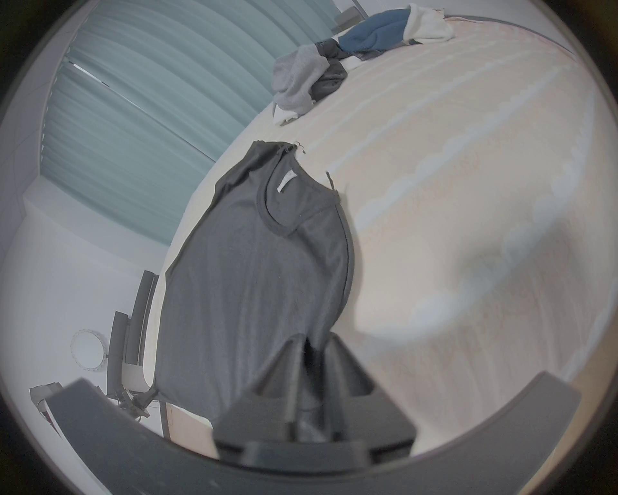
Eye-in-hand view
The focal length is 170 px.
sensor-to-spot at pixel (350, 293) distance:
10.6 cm.
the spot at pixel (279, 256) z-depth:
17.0 cm.
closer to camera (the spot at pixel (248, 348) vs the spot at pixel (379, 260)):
The spot at pixel (379, 260).
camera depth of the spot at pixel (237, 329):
16.8 cm.
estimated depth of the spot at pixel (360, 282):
10.0 cm.
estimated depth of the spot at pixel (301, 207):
16.3 cm.
